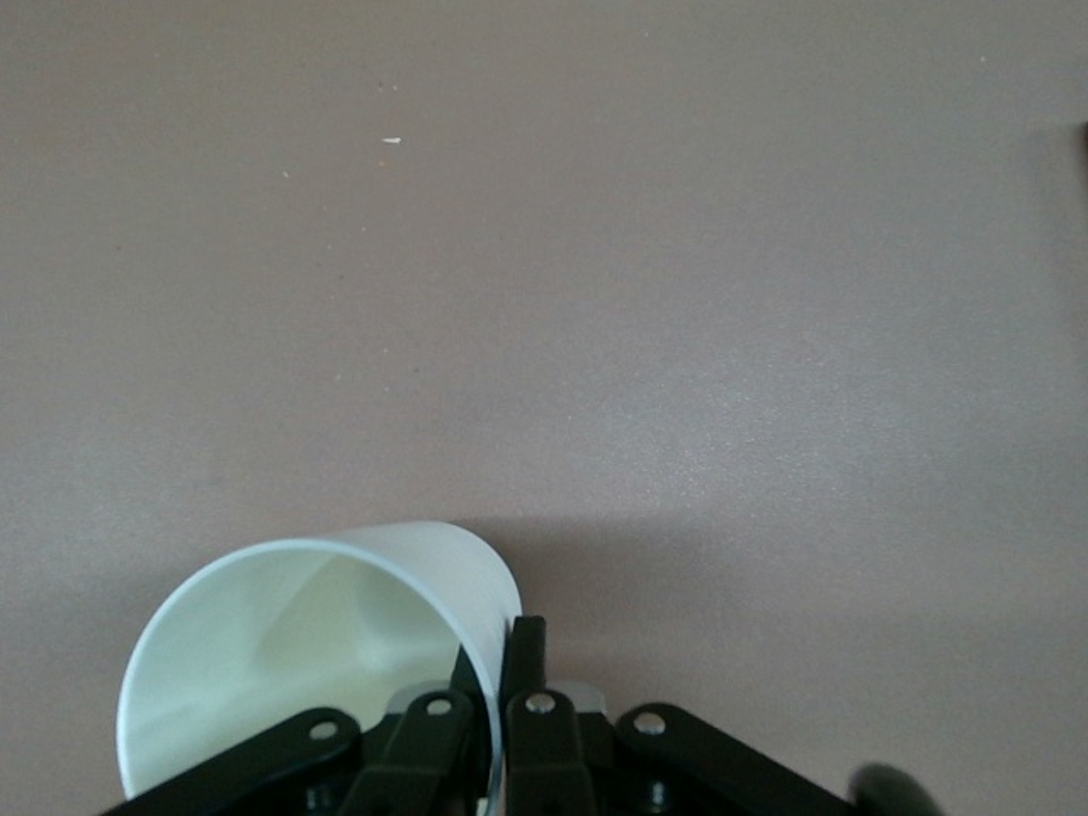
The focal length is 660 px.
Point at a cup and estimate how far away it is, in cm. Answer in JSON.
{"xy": [357, 616], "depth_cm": 20.4}
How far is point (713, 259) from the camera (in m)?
0.214
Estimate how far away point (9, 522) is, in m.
0.218
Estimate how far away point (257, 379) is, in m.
0.219
